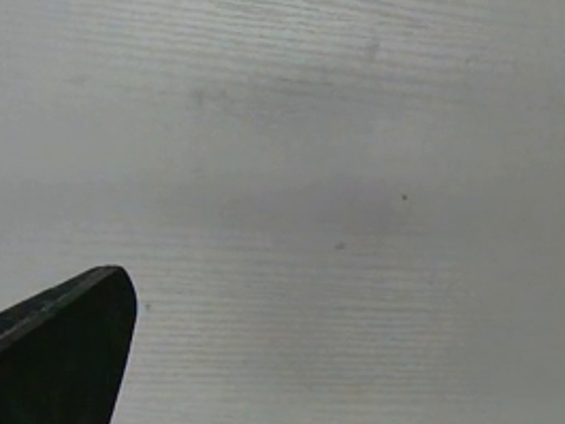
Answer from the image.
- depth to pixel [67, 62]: 30.6 cm
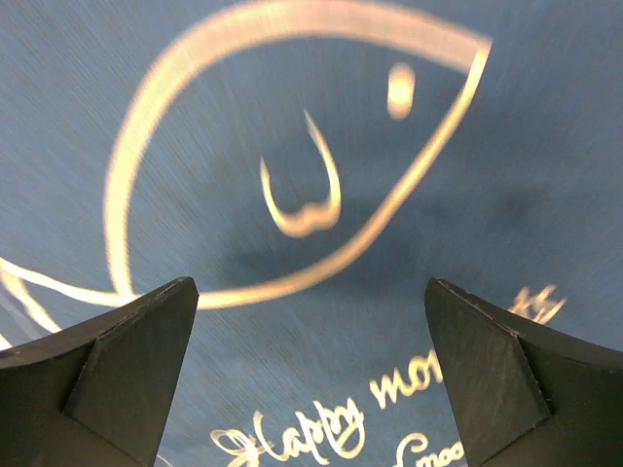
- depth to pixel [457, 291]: 12.2 cm
